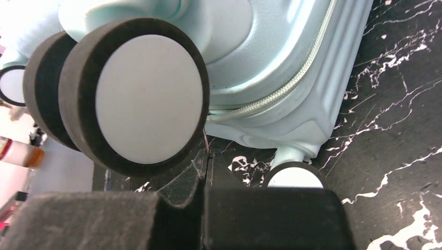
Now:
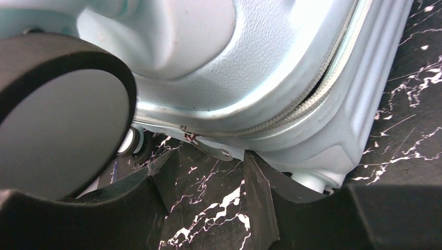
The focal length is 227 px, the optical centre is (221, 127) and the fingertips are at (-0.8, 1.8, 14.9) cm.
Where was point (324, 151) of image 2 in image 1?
[301, 125]
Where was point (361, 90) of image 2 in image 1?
[330, 75]
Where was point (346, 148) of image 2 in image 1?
[319, 123]
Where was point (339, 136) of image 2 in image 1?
[312, 112]
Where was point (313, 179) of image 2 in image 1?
[294, 150]
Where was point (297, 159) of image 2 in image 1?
[280, 132]
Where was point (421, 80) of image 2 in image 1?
[380, 65]
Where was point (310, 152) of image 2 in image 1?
[289, 127]
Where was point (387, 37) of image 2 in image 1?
[352, 28]
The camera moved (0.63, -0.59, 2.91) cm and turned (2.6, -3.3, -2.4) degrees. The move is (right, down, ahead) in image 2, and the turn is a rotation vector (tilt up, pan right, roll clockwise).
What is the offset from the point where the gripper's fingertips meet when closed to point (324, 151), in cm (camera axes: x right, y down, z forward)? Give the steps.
Same point in image 1: (301, 125)
Lens distortion: small
With the camera's turn undone = (301, 125) rotated by (-2.6, 3.3, 2.4) degrees = (316, 139)
Parallax in y = 139 - 151 = -12 px
Pixels from centre = 139 - 127 = 12 px
Depth = (focal length × move down - pixels from centre × move ahead) / parallax = (227 × (-0.59) - 12 × 2.91) / (-12) = (-133.93 - 34.92) / (-12) = -168.85 / (-12) = 14.1 cm
Right of the camera = (x - centre x) × depth / focal length = (324 - 221) × 14.1 / 227 = 6.4 cm
Down from the camera = (y - centre y) × depth / focal length = (151 - 127) × 14.1 / 227 = 1.5 cm
Offset = (right, down, depth) - fingertips = (6.4, 1.5, 14.1) - (-0.8, 1.8, 14.9) = (7.2, -0.3, -0.8) cm
Is that point where the fingertips would close? no
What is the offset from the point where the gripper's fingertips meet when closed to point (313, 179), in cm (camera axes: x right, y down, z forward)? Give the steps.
Same point in image 1: (294, 150)
Lens distortion: small
With the camera's turn undone = (294, 150) rotated by (-2.6, 3.3, 2.4) degrees = (308, 164)
Parallax in y = 164 - 179 = -15 px
Pixels from centre = 164 - 127 = 37 px
Depth = (focal length × move down - pixels from centre × move ahead) / parallax = (227 × (-0.59) - 37 × 2.91) / (-15) = (-133.93 - 107.67) / (-15) = -241.6 / (-15) = 16.1 cm
Right of the camera = (x - centre x) × depth / focal length = (313 - 221) × 16.1 / 227 = 6.5 cm
Down from the camera = (y - centre y) × depth / focal length = (179 - 127) × 16.1 / 227 = 3.7 cm
Offset = (right, down, depth) - fingertips = (6.5, 3.7, 16.1) - (-0.8, 1.8, 14.9) = (7.3, 1.9, 1.2) cm
Is that point where the fingertips would close? no
